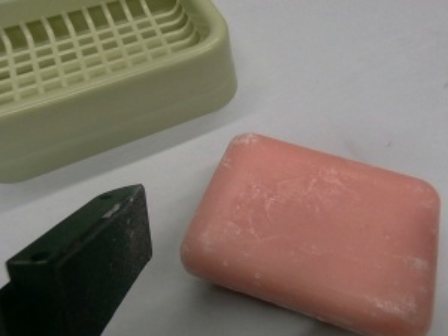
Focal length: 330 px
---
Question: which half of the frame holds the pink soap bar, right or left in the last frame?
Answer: Right

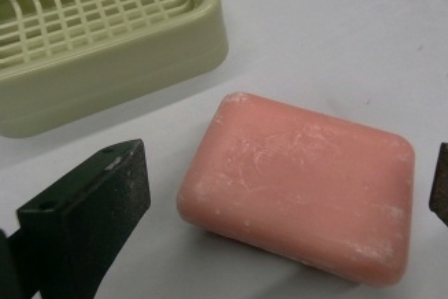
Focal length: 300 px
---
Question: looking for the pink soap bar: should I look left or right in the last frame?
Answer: Right

